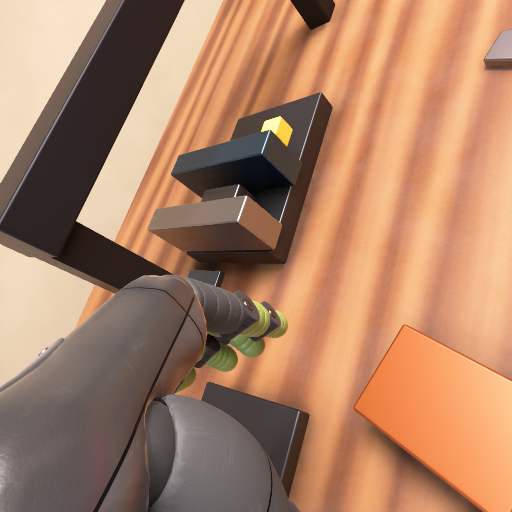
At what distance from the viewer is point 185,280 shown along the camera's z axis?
14.8 cm

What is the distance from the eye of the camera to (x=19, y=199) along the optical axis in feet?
0.839

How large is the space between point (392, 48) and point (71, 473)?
1.505ft

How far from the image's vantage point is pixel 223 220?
0.345 metres

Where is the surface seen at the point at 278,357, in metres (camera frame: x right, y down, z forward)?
(0.018, 0.081, 0.343)

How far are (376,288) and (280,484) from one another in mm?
225

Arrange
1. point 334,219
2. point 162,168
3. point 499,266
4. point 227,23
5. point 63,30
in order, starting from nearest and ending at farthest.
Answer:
point 499,266 → point 334,219 → point 162,168 → point 227,23 → point 63,30

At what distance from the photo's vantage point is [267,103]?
527 millimetres

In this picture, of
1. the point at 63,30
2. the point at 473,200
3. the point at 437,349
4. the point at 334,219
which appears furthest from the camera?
the point at 63,30

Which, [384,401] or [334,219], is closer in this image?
[384,401]

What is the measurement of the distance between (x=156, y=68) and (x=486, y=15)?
0.951 meters

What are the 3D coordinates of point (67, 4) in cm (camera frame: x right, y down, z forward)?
(-42.8, -57.1, 97.0)

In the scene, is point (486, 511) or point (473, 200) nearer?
point (486, 511)

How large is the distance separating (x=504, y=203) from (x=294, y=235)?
0.561 feet

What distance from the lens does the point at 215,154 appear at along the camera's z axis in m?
0.401

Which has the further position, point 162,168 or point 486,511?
point 162,168

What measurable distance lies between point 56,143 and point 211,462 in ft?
0.801

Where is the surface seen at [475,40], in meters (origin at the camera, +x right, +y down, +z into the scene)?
(0.185, -0.182, 0.360)

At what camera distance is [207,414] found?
99mm

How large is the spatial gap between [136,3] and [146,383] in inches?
12.31

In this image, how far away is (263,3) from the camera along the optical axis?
66.8 cm

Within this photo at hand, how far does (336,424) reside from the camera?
28.7cm

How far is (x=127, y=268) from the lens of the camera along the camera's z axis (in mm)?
318
